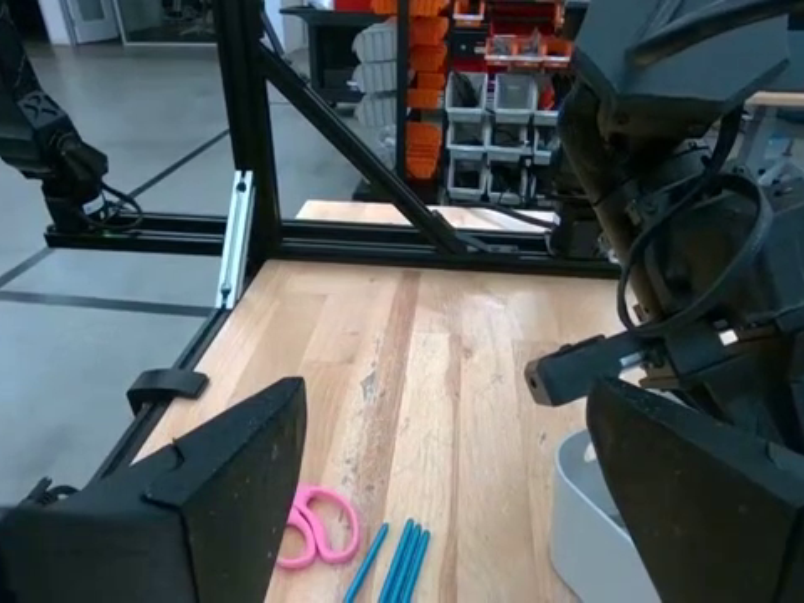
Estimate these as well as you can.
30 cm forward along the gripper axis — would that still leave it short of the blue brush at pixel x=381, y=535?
No.
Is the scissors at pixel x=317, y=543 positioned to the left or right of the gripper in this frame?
I'd say left.
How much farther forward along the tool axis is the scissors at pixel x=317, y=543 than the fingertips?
Roughly 16.0 cm ahead of the tips.
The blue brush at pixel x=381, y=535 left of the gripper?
Yes.
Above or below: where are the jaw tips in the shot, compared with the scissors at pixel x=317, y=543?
In the shot, the jaw tips are above the scissors at pixel x=317, y=543.
